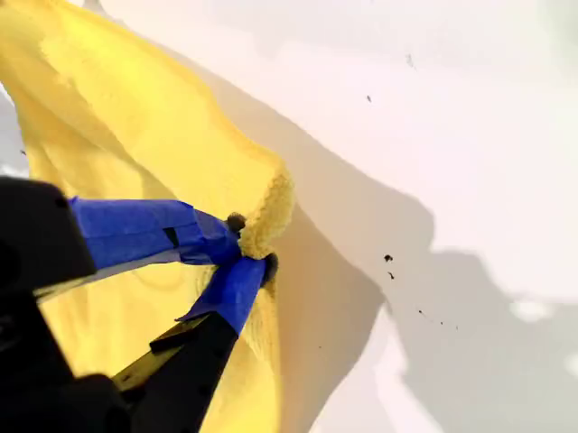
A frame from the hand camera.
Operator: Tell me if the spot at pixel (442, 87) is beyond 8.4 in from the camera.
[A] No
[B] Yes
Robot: [A] No
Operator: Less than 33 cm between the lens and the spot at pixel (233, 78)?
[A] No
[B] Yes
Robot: [B] Yes
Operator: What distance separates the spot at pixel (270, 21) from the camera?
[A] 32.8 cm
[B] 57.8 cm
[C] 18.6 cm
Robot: [C] 18.6 cm
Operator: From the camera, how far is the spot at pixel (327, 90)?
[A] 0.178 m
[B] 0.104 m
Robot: [A] 0.178 m
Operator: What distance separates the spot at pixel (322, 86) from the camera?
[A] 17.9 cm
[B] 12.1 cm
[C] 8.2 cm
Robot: [A] 17.9 cm
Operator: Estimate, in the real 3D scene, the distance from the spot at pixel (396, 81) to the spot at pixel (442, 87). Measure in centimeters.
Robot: 1.8 cm
